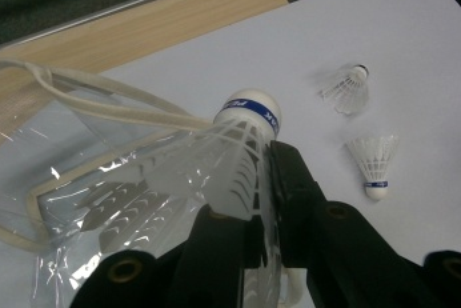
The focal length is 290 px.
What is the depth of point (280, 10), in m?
0.452
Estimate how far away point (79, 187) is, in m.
0.329
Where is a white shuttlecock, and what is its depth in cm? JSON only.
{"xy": [372, 150], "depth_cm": 34.9}
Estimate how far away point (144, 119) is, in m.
0.183
